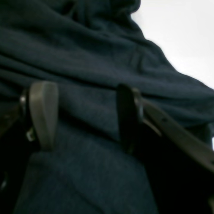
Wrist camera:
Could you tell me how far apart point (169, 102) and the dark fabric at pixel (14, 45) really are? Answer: About 0.172 meters
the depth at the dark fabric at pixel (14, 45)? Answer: About 0.155 meters
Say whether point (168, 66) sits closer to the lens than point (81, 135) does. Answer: No
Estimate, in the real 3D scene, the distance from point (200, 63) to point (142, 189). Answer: About 0.179 meters
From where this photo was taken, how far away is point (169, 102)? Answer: About 0.182 meters
